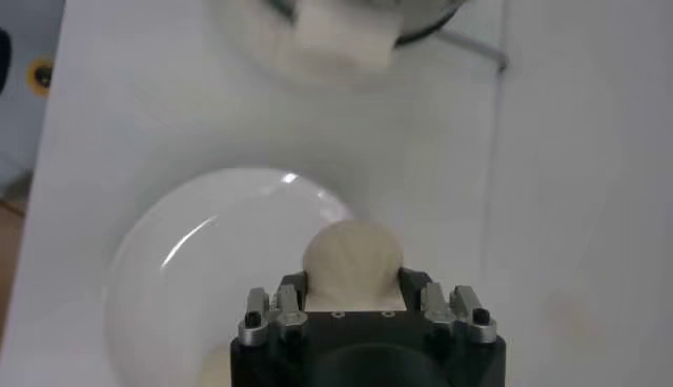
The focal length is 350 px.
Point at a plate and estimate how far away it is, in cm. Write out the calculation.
Location: (216, 243)
Edge pixels: (112, 363), (287, 172)
Apparent span = √((287 − 112)² + (363 − 172)²) = 259 px
Physical span ≈ 27.7 cm
Depth = focal length × physical span / apparent span = 350 × 27.7 / 259 = 37.4 cm
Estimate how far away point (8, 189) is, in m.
0.80
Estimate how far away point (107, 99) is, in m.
0.37
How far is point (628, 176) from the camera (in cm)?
62.7
